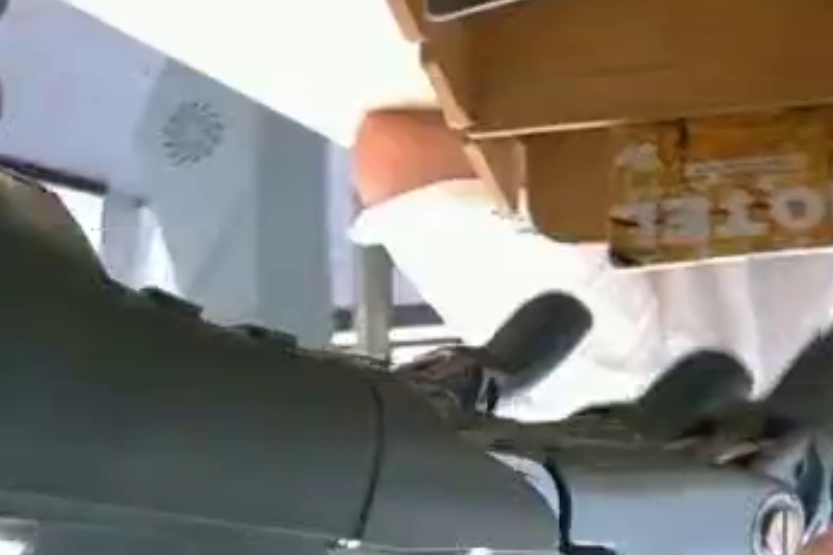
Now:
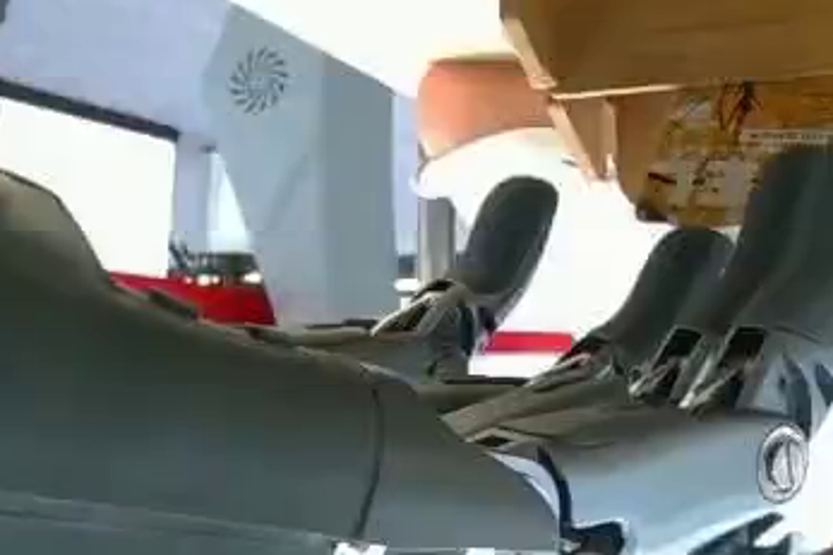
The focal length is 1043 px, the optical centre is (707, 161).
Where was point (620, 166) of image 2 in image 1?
[542, 201]
